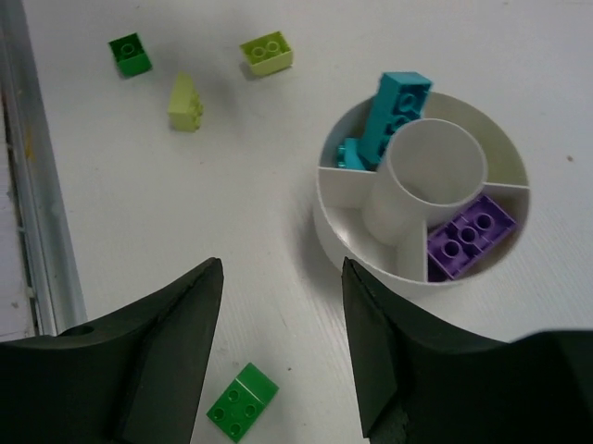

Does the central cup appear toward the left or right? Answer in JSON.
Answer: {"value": "right"}
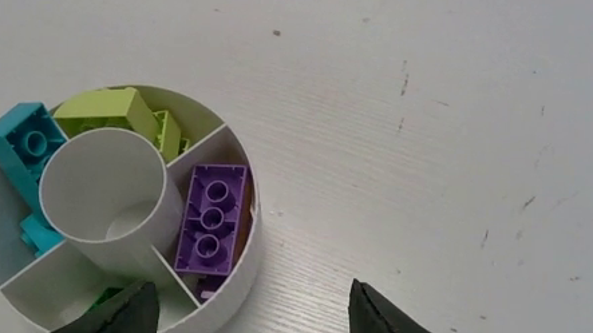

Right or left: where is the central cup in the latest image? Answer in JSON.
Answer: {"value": "left"}
